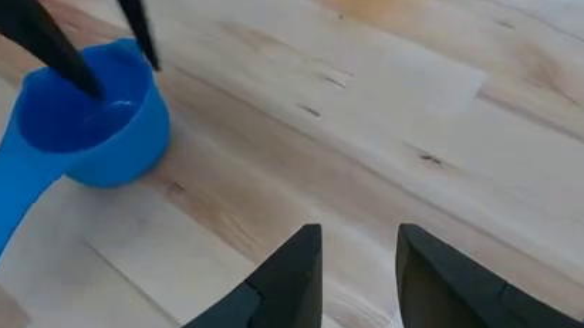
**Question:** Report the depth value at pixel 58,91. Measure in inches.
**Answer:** 10.6 inches.

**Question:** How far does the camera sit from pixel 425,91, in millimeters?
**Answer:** 280 millimeters.

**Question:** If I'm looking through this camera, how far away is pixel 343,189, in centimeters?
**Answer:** 25.3 centimeters.

